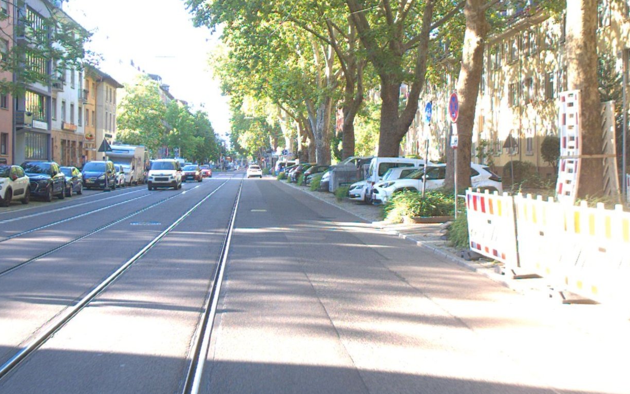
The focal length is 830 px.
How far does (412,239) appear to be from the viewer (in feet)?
59.4

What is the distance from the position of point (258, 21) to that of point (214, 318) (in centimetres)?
3905

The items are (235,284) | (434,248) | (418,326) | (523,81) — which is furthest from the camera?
(523,81)

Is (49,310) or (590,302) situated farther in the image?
(590,302)

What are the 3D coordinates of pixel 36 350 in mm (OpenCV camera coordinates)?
(-2308, 1212, 6827)

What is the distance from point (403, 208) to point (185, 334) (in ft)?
50.3

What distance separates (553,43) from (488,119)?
13.1 m

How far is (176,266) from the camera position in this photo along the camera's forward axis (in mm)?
12312

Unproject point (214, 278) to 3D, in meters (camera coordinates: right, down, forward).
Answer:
(-1.36, 1.05, 11.22)

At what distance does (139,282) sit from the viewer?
10.7 metres

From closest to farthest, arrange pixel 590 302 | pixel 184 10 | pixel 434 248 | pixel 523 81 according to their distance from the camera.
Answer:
pixel 590 302 → pixel 434 248 → pixel 184 10 → pixel 523 81

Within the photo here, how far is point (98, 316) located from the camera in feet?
27.1

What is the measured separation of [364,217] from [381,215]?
0.86 metres

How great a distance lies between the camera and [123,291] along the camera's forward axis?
9.93 metres

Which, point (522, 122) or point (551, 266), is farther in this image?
point (522, 122)

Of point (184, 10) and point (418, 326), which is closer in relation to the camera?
point (418, 326)

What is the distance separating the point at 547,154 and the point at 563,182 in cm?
2812

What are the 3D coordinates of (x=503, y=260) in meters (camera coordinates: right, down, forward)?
(2.86, 0.91, 12.76)

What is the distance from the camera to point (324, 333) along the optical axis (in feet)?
24.7

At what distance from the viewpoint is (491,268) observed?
12.8m

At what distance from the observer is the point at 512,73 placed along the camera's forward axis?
56.1 m

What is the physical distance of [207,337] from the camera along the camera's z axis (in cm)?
754

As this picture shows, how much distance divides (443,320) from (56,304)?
413 cm
